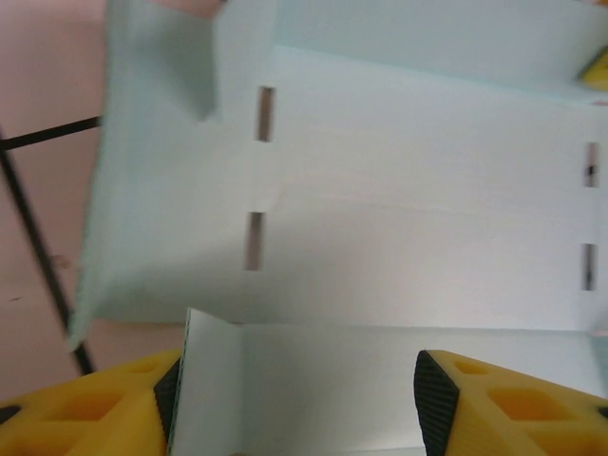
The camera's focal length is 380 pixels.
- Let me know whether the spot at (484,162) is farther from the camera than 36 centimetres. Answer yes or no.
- No
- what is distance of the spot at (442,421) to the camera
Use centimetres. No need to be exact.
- Its depth is about 8 centimetres.
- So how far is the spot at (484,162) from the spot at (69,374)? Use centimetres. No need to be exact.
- Just about 17 centimetres.
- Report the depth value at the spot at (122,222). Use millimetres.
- That's 126 millimetres.
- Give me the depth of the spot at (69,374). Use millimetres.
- I'd estimate 109 millimetres.
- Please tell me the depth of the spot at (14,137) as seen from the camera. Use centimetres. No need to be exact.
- It's about 12 centimetres away.
